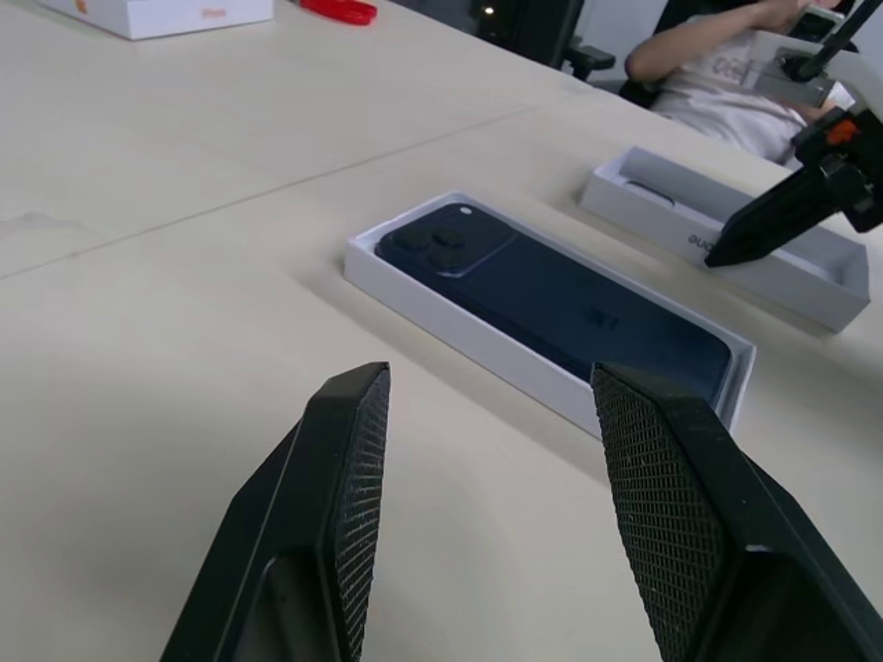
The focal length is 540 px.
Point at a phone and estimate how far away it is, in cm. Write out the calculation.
Position in the image: (464, 268)
Opposite edges: (403, 226), (719, 395)
Size in pixels = sqrt((719 - 403)^2 + (395 - 226)^2) = 358 px
Real size ≈ 15.8 cm
Distance from the camera = focal length * real size / size in pixels = 540 * 15.8 / 358 = 23.8 cm
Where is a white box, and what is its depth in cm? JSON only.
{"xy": [516, 364], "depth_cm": 22.0}
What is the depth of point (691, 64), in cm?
104.4
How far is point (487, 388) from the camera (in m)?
0.225
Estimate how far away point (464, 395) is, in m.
0.219
